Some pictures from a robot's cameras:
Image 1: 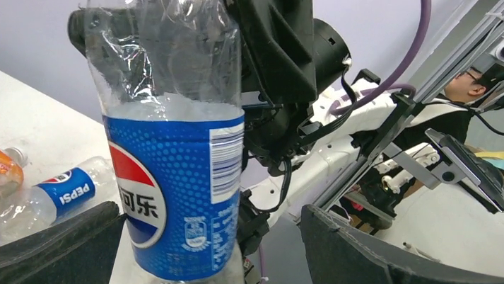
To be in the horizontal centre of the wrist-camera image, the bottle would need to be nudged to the right.
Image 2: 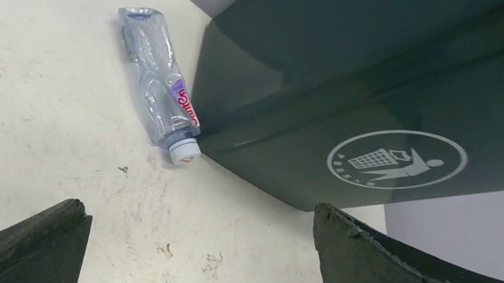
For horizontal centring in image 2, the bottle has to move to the right.
